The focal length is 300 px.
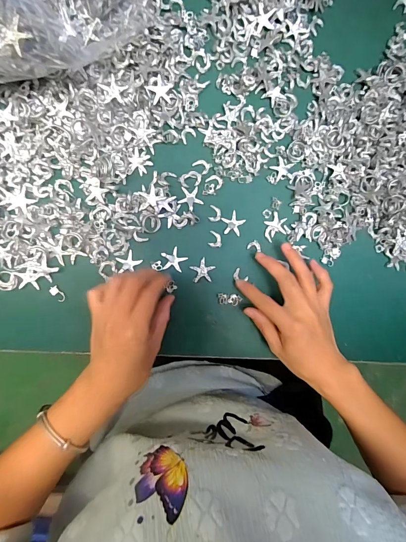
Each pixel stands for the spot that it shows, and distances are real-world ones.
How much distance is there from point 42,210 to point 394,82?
0.440m

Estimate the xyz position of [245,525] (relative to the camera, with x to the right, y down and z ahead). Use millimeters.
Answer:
(26, 155, 182)

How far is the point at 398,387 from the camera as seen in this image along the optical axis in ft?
4.183

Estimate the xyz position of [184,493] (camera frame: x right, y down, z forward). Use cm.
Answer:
(-1.2, 14.3, 19.2)

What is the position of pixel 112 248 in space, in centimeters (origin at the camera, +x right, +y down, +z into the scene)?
(-10.0, -2.4, 33.0)

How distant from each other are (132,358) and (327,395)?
0.209 meters

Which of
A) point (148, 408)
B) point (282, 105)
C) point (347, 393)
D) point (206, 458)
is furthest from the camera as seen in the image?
point (148, 408)

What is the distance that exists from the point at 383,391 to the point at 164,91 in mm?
1459

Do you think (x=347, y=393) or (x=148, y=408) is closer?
(x=347, y=393)

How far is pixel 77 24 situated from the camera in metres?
0.273

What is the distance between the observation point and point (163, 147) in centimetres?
33.8

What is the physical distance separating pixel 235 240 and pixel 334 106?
20.2 cm

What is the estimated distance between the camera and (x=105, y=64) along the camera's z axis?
1.007 ft

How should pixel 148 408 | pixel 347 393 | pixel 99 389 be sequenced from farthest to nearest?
pixel 148 408, pixel 347 393, pixel 99 389

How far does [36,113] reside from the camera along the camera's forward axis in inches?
12.07

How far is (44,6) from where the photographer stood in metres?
0.264

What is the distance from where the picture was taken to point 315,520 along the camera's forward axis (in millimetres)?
186

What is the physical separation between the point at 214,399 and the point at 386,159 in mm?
347

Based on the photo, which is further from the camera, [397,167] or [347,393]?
[397,167]

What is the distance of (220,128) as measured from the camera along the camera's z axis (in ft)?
1.132

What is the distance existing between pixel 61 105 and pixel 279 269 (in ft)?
0.930

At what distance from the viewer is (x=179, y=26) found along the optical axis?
33.4cm

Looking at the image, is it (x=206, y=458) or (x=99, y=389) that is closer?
(x=206, y=458)
